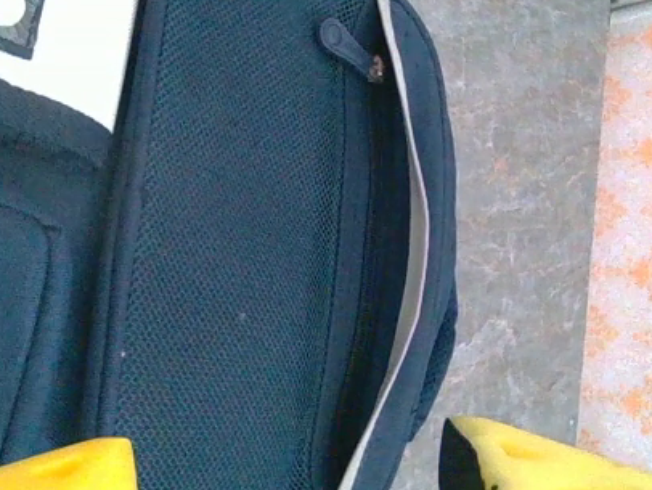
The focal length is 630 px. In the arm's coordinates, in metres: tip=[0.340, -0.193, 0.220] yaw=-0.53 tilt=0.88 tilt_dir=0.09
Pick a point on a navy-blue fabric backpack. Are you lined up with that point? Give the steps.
Navy-blue fabric backpack: pixel (209, 280)
Where the gripper would land, going straight down: (24, 358)
Offset right in the picture: about 0.061 m
Offset up in the picture: about 0.017 m
Picture right, in the arm's axes = (cos(yaw), sin(yaw)) = (cos(-0.53), sin(-0.53)) = (0.863, -0.506)
Picture up, in the arm's axes = (-sin(yaw), cos(yaw)) = (0.506, 0.863)
Move = offset right * picture right + offset up * picture up = 0.061 * (0.863, -0.506) + 0.017 * (0.506, 0.863) = (0.061, -0.016) m
Goal = tip + move = (0.340, -0.193) + (0.061, -0.016) = (0.401, -0.209) m
Length of the move = sqrt(0.061^2 + (-0.016)^2) = 0.063 m
Lined up (within 0.02 m)? 0.063 >= 0.02, so no
